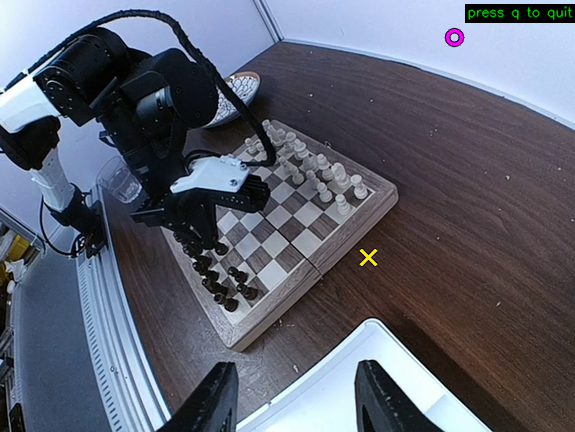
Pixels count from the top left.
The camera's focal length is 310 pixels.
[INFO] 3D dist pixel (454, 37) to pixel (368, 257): 42.6 centimeters.
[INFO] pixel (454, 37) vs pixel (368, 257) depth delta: 7.5 centimeters.
